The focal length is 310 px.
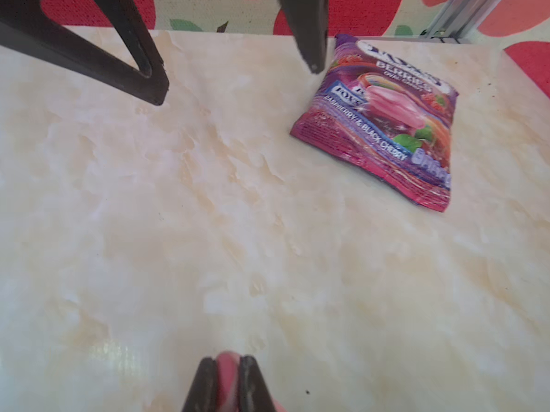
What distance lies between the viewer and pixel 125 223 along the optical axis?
0.593 ft

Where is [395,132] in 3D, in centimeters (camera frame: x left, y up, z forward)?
(-9.0, 5.4, 25.9)

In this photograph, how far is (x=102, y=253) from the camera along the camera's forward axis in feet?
0.55

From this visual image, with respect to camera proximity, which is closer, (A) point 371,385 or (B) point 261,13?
(A) point 371,385

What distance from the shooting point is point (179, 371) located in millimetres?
157

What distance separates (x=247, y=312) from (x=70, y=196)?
127 mm

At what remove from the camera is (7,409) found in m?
0.12

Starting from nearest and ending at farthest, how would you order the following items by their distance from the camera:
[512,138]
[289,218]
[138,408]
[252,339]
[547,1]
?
[138,408] → [252,339] → [289,218] → [512,138] → [547,1]

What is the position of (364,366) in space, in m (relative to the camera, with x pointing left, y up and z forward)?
(-0.050, -0.087, 0.194)

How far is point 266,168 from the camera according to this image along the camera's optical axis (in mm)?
238

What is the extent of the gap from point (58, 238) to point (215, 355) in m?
0.11

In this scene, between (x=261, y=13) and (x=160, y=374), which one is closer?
(x=160, y=374)

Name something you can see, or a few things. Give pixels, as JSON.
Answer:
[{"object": "small pink toy", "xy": [227, 378]}]

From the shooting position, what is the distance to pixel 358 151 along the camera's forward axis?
256 mm

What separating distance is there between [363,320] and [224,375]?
13.0 centimetres

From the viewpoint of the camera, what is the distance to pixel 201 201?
0.677 feet

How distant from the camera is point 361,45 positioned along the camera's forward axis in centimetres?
31.4

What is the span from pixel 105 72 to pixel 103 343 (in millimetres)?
123
